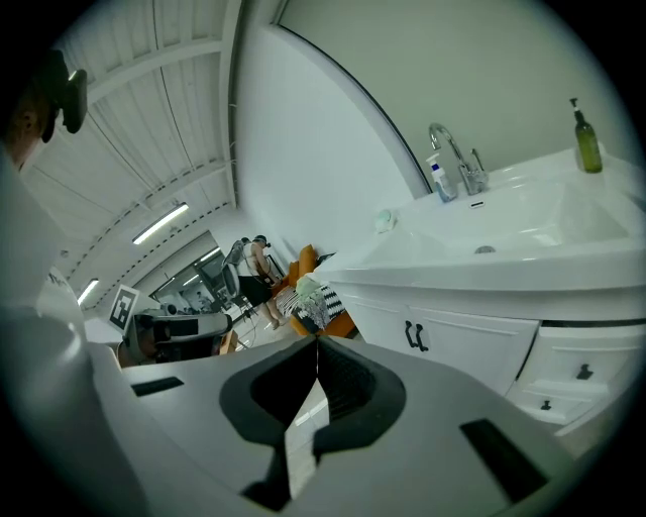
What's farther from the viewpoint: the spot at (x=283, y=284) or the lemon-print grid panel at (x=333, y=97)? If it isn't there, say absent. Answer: absent
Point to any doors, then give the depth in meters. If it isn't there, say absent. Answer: (x=449, y=348), 0.29 m
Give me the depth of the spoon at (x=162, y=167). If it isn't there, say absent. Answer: absent
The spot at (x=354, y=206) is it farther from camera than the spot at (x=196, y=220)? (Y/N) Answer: N
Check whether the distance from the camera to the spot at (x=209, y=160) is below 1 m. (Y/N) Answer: N
